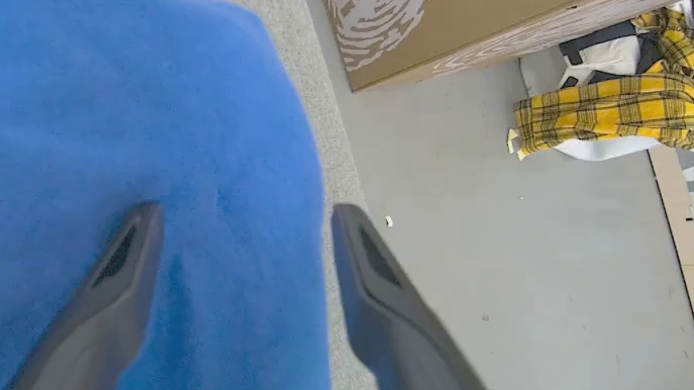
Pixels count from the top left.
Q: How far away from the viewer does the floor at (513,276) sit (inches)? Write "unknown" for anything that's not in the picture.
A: Maybe 38.9 inches.
